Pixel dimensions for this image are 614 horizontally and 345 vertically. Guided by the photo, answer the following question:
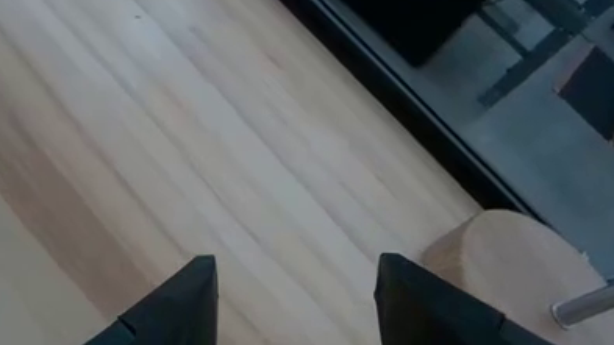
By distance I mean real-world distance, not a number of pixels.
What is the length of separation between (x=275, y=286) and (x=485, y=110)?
245.0cm

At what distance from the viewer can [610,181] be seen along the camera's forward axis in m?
2.80

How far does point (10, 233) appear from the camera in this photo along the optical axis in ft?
0.63

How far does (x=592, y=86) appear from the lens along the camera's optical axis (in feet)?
10.34

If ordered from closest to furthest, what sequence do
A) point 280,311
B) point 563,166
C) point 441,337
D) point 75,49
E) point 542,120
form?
point 441,337
point 280,311
point 75,49
point 563,166
point 542,120

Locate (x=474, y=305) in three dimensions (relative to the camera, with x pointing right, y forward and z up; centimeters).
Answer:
(2.5, 8.2, -2.1)

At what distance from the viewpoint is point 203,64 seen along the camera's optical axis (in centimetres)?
31.9

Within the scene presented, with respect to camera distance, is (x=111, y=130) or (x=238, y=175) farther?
(x=238, y=175)

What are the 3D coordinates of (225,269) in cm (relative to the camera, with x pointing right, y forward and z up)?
(-3.9, 23.9, -4.6)

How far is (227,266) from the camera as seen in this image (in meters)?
0.24

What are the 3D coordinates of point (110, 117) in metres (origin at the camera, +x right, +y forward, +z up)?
(-0.101, 0.253, 0.028)

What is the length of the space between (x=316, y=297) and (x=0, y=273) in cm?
14.6

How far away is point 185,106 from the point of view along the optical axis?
11.31 inches

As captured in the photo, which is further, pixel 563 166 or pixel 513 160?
pixel 563 166

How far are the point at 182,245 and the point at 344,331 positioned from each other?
0.09 meters

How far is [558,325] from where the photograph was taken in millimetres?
295

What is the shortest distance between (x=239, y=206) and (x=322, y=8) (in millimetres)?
211

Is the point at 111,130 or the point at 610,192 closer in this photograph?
the point at 111,130

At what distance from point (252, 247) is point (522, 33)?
284.4 centimetres

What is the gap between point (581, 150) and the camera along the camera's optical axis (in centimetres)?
283.5

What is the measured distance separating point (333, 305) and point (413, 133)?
18.2cm

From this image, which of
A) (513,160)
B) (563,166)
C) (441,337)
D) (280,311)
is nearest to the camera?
(441,337)

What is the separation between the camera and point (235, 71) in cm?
33.2
